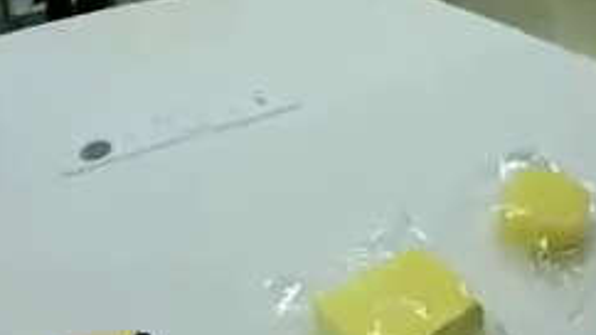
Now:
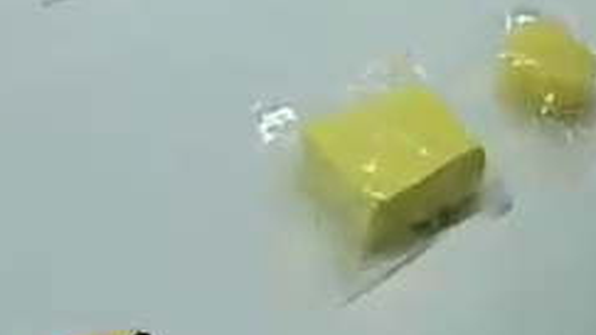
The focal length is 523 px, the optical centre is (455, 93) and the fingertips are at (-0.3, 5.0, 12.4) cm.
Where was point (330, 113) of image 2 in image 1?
[336, 284]
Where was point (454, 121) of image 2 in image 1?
[452, 281]
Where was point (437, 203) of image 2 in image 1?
out of view
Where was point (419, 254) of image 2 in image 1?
out of view
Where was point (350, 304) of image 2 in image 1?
out of view
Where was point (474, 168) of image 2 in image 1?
[473, 323]
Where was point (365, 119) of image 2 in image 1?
[369, 287]
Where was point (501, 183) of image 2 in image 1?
[502, 328]
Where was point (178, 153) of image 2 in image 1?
[200, 325]
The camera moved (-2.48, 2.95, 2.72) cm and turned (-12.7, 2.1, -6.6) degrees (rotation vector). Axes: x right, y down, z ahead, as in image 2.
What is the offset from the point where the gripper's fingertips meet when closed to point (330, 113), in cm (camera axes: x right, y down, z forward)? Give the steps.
Same point in image 1: (336, 284)
Lens distortion: too large to triangulate
Depth ≈ 29.9 cm
Right of the camera ≈ -7.3 cm
Down from the camera ≈ 1.2 cm
From the fingertips = (right, down, depth) - fingertips = (-7.3, 1.2, 29.9) - (-0.3, 5.0, 12.4) = (-7.0, -3.8, 17.5) cm
Between the fingers? no
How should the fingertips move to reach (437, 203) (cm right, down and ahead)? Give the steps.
Same point in image 1: out of view, so can't triangulate
Depth ≈ 29.6 cm
Right of the camera = (x - centre x) * depth / focal length = (437 - 455) * 29.6 / 523 = -1.0 cm
Down from the camera = (y - centre y) * depth / focal length = (203 - 93) * 29.6 / 523 = 6.2 cm
From the fingertips = (right, down, depth) - fingertips = (-1.0, 6.2, 29.6) - (-0.3, 5.0, 12.4) = (-0.7, 1.2, 17.2) cm
Between the fingers? no
